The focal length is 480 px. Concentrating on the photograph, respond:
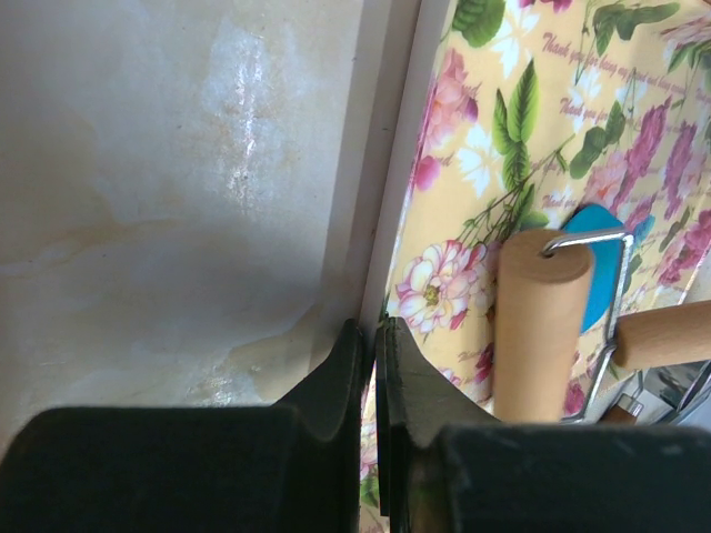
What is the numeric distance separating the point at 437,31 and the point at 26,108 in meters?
0.086

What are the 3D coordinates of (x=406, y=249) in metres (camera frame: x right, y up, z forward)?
(0.016, 0.005, 0.147)

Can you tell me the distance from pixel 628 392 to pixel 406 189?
39.8 cm

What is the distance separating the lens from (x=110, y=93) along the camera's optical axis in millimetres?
86

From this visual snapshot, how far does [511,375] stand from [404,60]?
0.128 meters

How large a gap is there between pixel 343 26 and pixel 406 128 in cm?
3.0

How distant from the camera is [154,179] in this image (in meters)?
0.097

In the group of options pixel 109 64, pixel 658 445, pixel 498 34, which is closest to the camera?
pixel 658 445

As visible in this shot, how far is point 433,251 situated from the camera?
0.509 feet

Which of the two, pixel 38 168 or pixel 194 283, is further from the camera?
pixel 194 283

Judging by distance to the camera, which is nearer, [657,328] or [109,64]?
[109,64]

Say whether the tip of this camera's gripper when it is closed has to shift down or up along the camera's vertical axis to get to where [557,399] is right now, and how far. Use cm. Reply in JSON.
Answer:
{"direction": "down", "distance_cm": 3.5}

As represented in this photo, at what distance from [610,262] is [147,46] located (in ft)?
0.748

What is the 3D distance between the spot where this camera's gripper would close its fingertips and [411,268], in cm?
2.2

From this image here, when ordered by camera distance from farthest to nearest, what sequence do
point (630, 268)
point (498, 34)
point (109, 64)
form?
point (630, 268)
point (498, 34)
point (109, 64)

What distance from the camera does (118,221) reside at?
0.096 meters

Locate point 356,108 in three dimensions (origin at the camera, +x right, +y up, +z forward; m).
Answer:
(0.000, 0.039, 0.117)

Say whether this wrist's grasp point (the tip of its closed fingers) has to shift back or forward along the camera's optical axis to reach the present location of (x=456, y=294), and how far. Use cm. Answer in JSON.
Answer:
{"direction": "forward", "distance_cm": 2.4}

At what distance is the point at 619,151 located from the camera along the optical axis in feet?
0.654

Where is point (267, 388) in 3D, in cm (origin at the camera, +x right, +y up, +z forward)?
(-2.6, -3.6, 14.2)

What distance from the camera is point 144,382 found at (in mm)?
116

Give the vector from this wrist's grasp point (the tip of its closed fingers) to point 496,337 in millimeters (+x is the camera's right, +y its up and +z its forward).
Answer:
(50, -9, 42)

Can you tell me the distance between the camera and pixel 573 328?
0.169 m

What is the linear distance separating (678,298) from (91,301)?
38.6cm

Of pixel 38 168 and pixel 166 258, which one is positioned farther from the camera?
pixel 166 258

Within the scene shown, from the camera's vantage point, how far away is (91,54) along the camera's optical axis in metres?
0.082

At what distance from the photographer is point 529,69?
14.4cm
